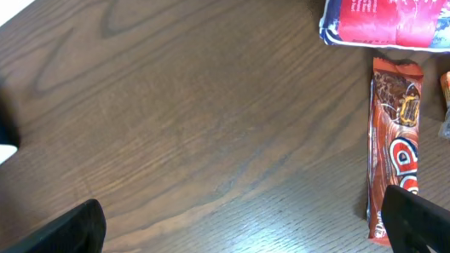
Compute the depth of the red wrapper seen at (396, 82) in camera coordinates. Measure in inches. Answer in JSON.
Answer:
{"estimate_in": 10.4}
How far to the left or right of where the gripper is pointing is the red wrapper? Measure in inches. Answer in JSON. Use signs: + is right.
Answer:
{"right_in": 6.1}
